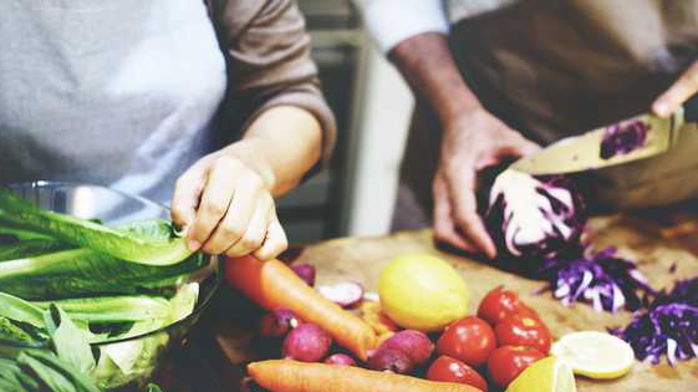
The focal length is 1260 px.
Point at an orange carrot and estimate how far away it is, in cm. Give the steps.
Position in the image: (299, 301)
Opposite edges: (228, 260), (375, 345)
Apparent size = sqrt((375 - 228)**2 + (345 - 260)**2) = 170 px
True size ~ 14.7 cm
Distance from the camera = focal length * true size / apparent size = 1260 * 14.7 / 170 = 109.0 cm
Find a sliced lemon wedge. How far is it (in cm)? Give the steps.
Position in the image: (595, 354)
Opposite edges: (553, 345), (635, 361)
Apparent size = sqrt((635 - 553)**2 + (361 - 345)**2) = 84 px
True size ~ 7.2 cm
Distance from the camera = focal length * true size / apparent size = 1260 * 7.2 / 84 = 108.0 cm
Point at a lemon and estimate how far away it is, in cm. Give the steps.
Position in the image: (422, 293)
Opposite edges: (380, 279), (467, 306)
Apparent size = sqrt((467 - 380)**2 + (306 - 279)**2) = 91 px
True size ~ 7.9 cm
Distance from the camera = focal length * true size / apparent size = 1260 * 7.9 / 91 = 109.4 cm
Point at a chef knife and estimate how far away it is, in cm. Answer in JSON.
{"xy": [611, 156], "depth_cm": 125.3}
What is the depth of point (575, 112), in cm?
134.7
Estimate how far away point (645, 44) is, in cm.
128.6
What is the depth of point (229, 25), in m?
1.126
